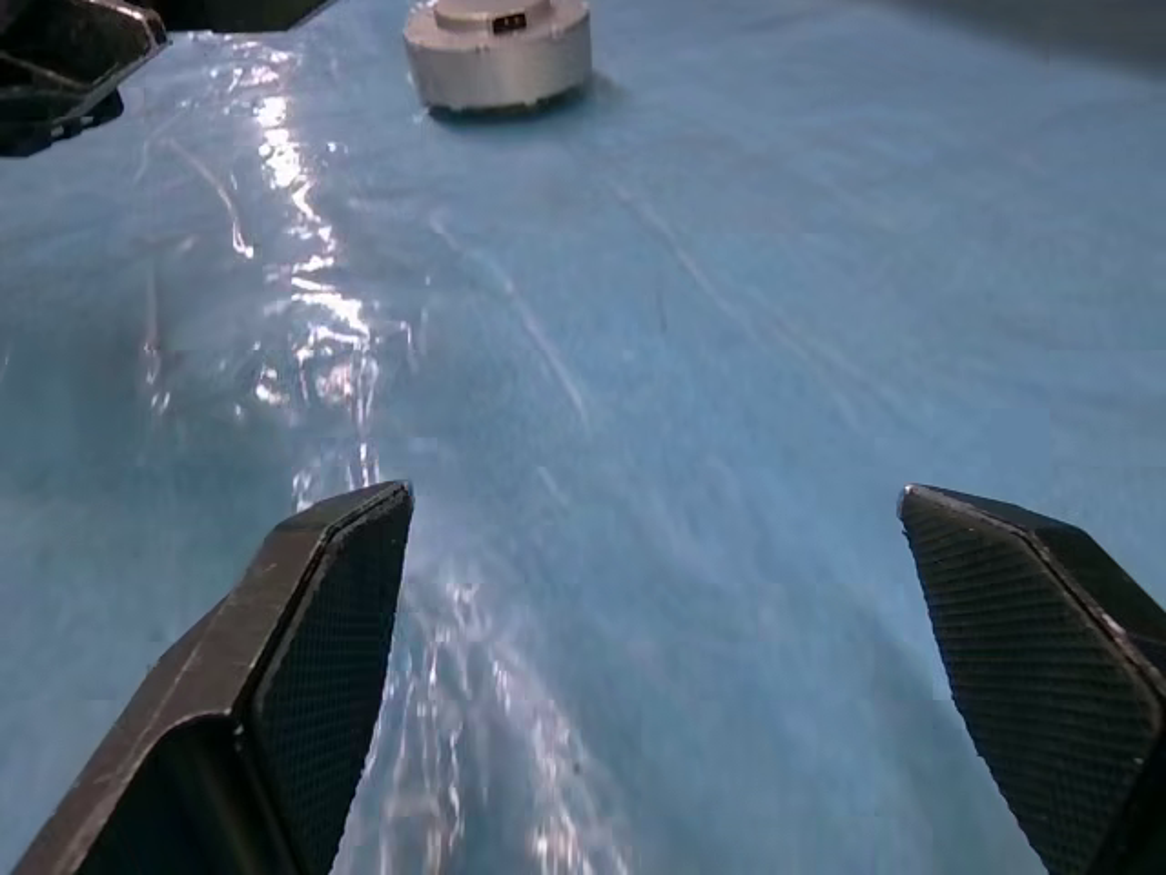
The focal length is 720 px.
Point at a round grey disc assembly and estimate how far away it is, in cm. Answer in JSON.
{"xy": [480, 53], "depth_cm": 33.4}
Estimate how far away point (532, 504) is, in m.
0.173
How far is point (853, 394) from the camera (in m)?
0.191
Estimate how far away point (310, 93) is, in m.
0.397
